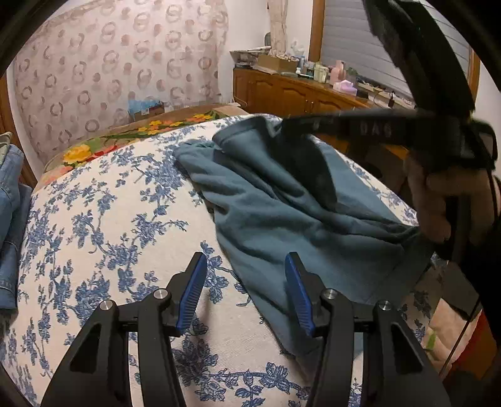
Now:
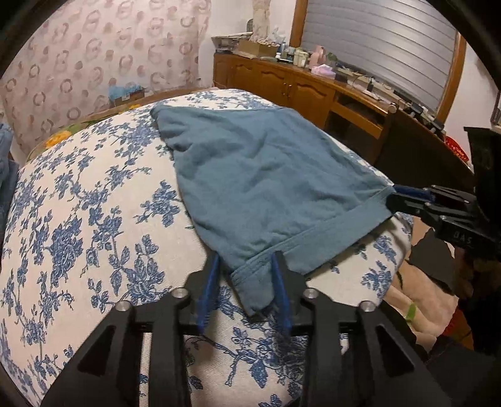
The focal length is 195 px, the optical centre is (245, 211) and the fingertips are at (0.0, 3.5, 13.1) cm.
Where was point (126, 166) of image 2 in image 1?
[157, 216]
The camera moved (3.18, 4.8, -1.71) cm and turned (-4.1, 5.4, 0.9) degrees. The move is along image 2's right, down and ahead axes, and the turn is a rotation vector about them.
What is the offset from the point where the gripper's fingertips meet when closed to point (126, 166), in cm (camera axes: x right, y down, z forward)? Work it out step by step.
In image 1: (157, 216)
Lens distortion: too large to triangulate
Estimated depth ≈ 20.0 cm
Right of the camera ≈ -14.4 cm
Down from the camera ≈ -5.4 cm
From the fingertips = (right, down, depth) - fingertips = (-14.4, -5.4, 20.0) - (0.0, 3.5, 13.1) = (-14.4, -8.9, 6.9) cm
Would closing now pinch that exact spot? no
